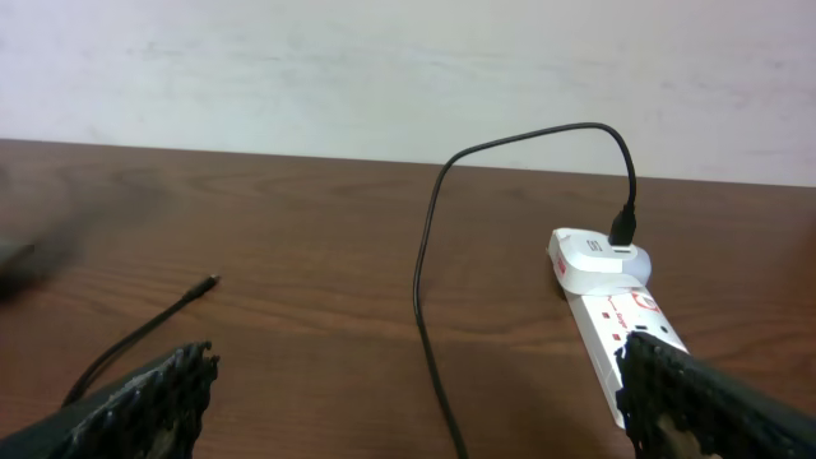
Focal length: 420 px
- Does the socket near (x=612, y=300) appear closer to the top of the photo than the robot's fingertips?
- yes
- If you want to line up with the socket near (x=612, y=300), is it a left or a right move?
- right
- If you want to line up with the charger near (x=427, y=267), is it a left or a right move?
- right
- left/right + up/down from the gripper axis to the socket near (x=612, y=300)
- right: 16.5cm, down: 11.8cm
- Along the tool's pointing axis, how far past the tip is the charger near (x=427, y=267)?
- 27.7cm
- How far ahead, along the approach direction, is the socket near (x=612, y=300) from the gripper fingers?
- 20.4cm
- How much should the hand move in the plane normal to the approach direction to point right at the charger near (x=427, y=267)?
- right: 2.1cm, down: 13.0cm
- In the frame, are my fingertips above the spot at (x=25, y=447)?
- yes
